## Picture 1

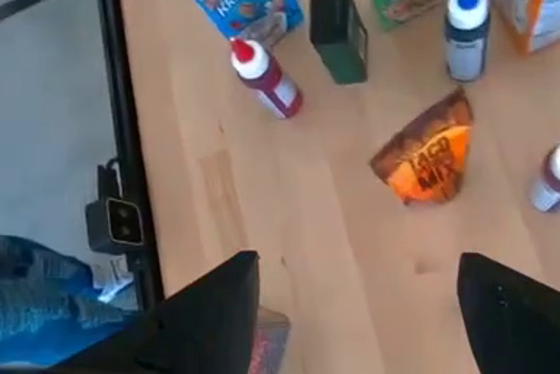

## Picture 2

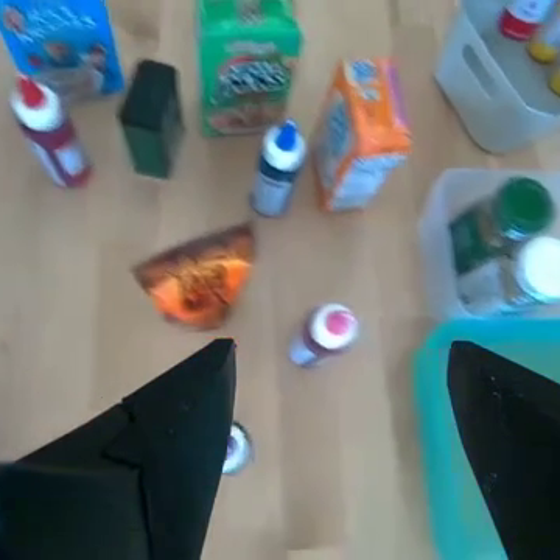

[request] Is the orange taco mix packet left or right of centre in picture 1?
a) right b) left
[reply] a)
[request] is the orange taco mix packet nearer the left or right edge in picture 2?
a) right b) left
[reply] b)
